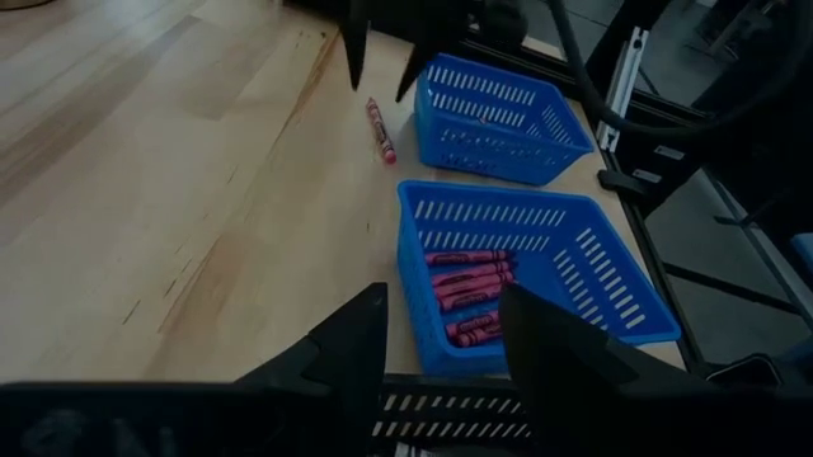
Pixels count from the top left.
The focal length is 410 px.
Along the approach direction, how far is the slotted blue plastic tray located at <577, 268> past the fingertips, in cm? Number only. 17.9
Along the approach direction, how far is the magenta crayon located at <459, 328> past the fingertips, in cm? Number only. 12.3
is the slotted blue plastic tray located at <577, 268> left of the jaws no
Move the end effector until it points at the magenta crayon located at <459, 328> — how far in each direction, sideways and vertical, in cm? right by 2.0; down by 8.8
